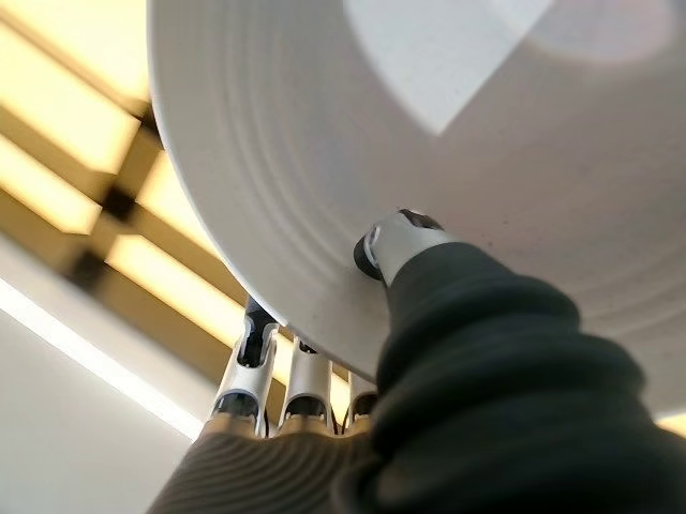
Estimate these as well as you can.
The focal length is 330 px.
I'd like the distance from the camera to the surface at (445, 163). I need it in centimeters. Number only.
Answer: 14
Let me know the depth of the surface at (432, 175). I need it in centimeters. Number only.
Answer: 14
